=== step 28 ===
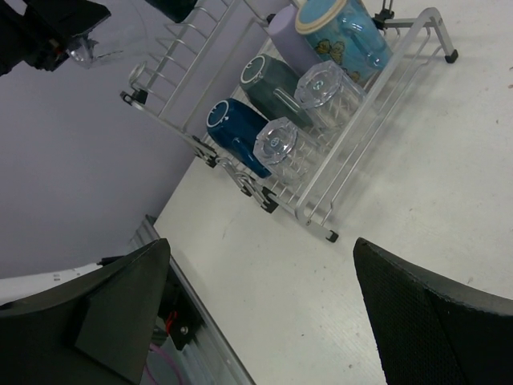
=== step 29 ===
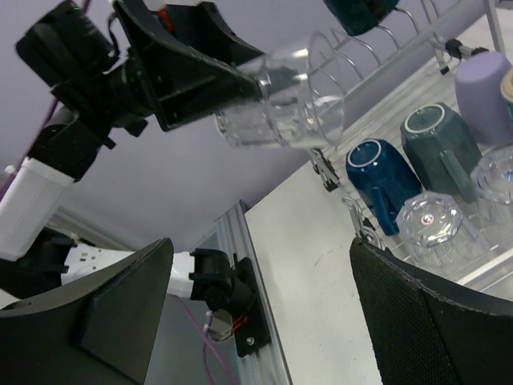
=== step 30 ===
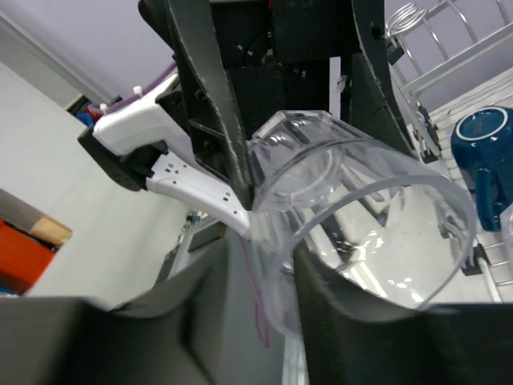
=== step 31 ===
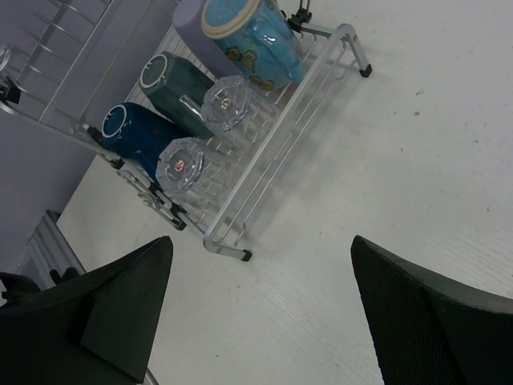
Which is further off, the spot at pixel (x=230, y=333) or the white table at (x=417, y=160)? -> the spot at pixel (x=230, y=333)
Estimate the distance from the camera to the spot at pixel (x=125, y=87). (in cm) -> 70.7 cm
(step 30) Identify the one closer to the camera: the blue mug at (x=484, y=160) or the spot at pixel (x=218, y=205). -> the blue mug at (x=484, y=160)
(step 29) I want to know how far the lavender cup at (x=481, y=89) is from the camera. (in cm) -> 37.5 cm
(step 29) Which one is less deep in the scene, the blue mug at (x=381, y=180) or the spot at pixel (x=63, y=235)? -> the blue mug at (x=381, y=180)
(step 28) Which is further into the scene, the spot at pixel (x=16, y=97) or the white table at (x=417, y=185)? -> the spot at pixel (x=16, y=97)
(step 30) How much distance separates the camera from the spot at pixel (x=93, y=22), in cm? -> 62.4 cm
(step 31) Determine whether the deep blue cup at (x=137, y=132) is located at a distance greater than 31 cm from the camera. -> yes
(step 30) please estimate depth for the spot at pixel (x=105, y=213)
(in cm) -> 239.1 cm
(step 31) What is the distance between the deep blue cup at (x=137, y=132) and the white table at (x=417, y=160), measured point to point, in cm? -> 33.6 cm
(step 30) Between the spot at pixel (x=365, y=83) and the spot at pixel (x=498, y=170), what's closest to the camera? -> the spot at pixel (x=365, y=83)
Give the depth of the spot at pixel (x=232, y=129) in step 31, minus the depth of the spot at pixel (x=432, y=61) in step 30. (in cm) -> -26.4 cm
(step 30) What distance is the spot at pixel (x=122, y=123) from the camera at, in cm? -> 40.7 cm
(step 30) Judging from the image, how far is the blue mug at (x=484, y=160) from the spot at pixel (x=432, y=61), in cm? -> 37.3 cm
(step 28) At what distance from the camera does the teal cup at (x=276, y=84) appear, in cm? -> 44.0 cm
